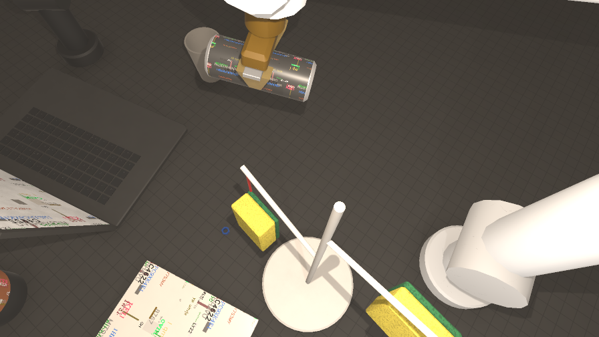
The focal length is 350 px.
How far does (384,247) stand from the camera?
63.2cm

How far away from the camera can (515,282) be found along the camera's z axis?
17.30 inches

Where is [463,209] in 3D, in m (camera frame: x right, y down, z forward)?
(0.316, 0.079, 0.670)

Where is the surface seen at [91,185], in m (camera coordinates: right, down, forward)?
(-0.388, 0.032, 0.649)

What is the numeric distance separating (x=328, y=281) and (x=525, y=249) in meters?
0.299

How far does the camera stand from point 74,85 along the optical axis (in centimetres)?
74.7

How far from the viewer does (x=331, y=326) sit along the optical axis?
57.2 centimetres

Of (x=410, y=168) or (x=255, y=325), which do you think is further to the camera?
(x=410, y=168)

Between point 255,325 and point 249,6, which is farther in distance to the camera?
point 255,325

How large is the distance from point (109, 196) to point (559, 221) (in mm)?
676

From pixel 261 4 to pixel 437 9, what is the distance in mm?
792

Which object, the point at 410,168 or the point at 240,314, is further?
the point at 410,168

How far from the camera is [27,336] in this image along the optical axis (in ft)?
1.803

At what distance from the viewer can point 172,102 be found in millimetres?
751

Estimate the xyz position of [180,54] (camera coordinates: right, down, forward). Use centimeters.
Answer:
(-27.6, -26.5, 81.0)

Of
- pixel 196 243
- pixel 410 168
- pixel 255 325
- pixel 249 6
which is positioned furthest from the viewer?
pixel 410 168

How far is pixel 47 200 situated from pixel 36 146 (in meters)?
0.157

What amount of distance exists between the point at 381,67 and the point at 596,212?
22.85 inches

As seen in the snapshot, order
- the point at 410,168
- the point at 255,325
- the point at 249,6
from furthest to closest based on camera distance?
the point at 410,168 > the point at 255,325 > the point at 249,6

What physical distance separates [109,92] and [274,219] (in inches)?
20.81

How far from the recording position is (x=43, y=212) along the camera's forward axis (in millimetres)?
528

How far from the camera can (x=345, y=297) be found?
580 millimetres

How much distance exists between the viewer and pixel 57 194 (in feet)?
2.098
